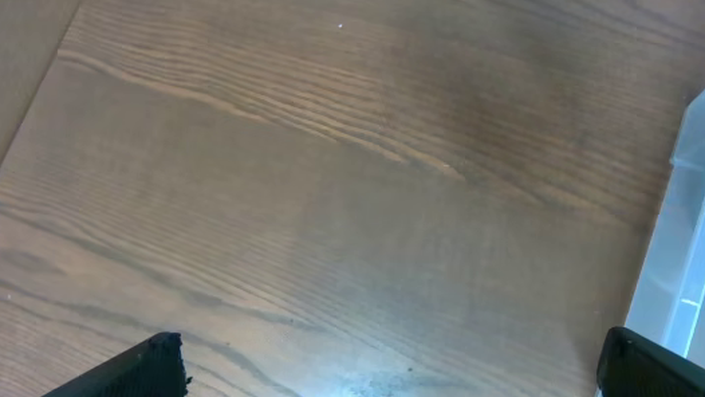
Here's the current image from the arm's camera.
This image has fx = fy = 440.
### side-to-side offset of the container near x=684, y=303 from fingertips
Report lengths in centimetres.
18.6 cm to the right

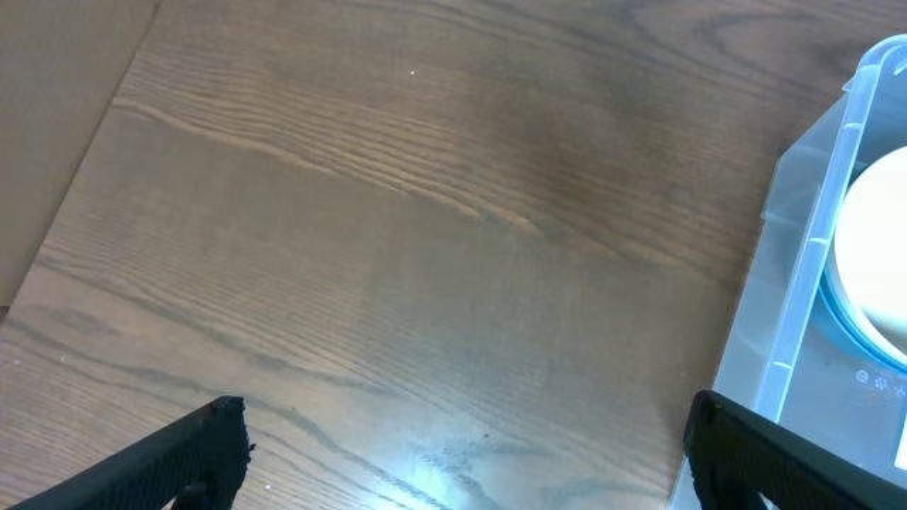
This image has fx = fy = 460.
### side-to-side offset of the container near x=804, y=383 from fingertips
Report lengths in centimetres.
29.1 cm to the right

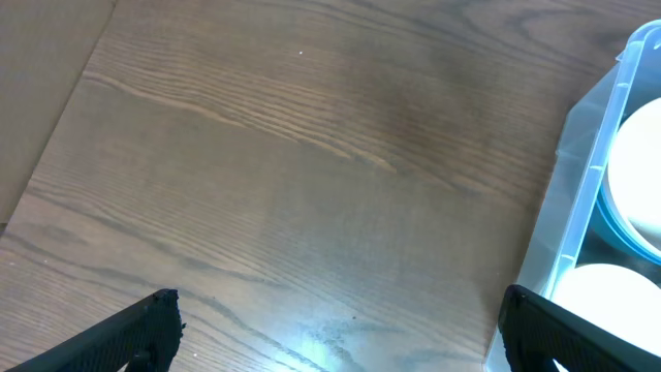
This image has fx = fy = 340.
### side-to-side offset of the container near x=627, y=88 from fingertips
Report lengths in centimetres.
24.8 cm to the right

